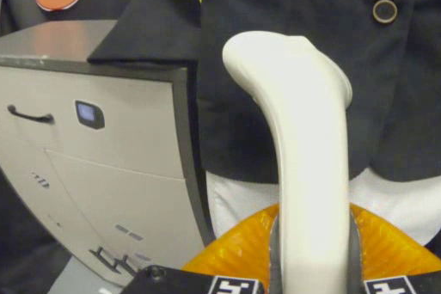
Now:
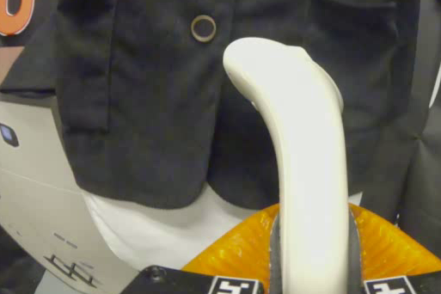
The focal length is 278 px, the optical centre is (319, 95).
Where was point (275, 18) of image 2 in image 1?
[438, 10]
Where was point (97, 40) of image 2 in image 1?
[270, 9]
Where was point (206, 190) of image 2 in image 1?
[354, 165]
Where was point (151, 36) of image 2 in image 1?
[332, 11]
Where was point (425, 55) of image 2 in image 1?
out of view
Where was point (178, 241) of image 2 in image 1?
hidden
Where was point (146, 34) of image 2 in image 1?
[326, 9]
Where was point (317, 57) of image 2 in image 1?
out of view
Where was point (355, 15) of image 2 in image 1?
out of view
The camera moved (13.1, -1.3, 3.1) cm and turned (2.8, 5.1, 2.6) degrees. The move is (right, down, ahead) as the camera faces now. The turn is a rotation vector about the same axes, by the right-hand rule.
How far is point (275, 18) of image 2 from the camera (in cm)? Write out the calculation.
In image 1: (438, 10)
Lens distortion: too large to triangulate
Depth ≈ 22.6 cm
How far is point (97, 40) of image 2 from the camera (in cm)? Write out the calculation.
In image 1: (270, 9)
Lens distortion: too large to triangulate
Depth ≈ 18.4 cm
